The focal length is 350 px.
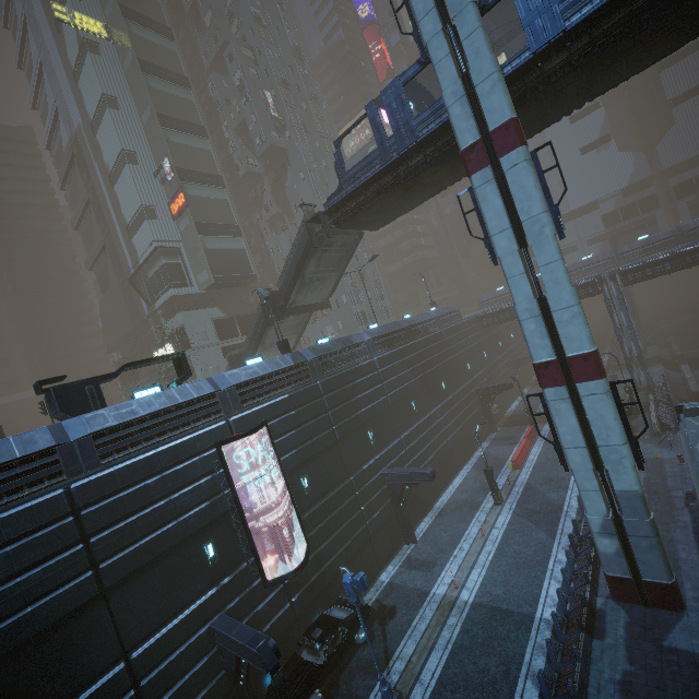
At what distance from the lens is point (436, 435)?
28.9m

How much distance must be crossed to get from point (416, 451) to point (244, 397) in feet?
47.3

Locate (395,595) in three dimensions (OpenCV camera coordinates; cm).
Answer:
(246, 1306, 1853)

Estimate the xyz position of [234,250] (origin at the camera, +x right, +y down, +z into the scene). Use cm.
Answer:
(-1299, -1114, 3941)

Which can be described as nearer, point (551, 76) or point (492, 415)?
point (551, 76)

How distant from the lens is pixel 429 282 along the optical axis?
69375 mm

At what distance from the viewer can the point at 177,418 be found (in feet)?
49.3

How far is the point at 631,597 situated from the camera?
44.9 feet

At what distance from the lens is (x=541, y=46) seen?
12.4 meters

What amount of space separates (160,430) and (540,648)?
17074mm

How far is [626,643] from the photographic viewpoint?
12.5m

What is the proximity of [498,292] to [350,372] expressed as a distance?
1562 inches

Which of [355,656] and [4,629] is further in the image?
[355,656]

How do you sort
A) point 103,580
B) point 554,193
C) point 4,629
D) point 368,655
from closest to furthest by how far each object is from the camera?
point 4,629 → point 103,580 → point 368,655 → point 554,193

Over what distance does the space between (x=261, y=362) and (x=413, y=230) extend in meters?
58.6

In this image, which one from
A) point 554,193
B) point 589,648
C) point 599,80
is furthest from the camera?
point 554,193

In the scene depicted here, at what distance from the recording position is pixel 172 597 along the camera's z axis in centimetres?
1293

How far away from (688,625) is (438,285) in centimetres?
6329

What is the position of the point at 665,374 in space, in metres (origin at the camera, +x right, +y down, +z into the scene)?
(33.13, 2.58, 36.62)

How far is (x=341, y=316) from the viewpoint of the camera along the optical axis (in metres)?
49.1

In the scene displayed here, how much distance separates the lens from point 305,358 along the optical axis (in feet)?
69.8

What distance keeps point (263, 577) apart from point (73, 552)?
717 centimetres

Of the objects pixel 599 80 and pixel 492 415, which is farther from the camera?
pixel 492 415
